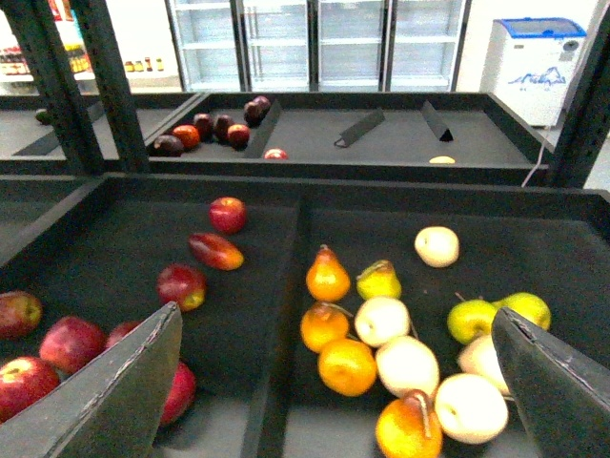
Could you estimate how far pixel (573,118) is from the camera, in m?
0.833 m
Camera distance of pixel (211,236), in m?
0.778 m
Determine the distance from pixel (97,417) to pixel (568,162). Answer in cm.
107.2 cm
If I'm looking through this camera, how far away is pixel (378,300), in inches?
23.8 in
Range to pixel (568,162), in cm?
88.8 cm
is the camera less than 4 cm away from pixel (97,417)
no
